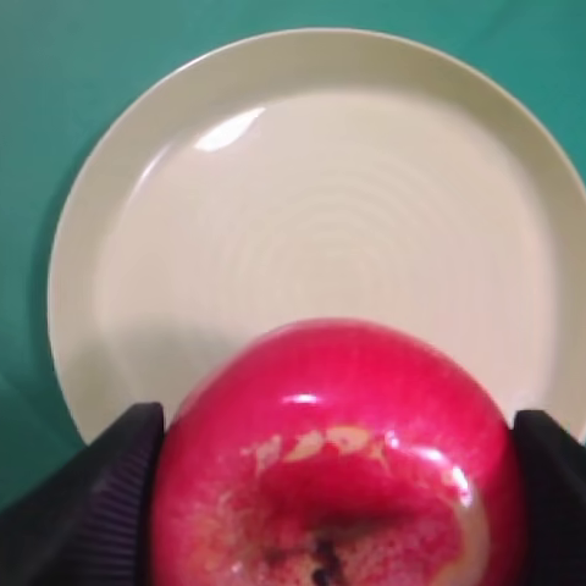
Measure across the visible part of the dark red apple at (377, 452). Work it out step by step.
Actual size: about 5.9 cm
Edges: (161, 452), (513, 452)
Size in pixels = 513 - 161 = 352 px
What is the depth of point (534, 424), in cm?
10.8
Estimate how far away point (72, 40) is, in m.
0.231
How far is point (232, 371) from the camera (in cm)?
10.1
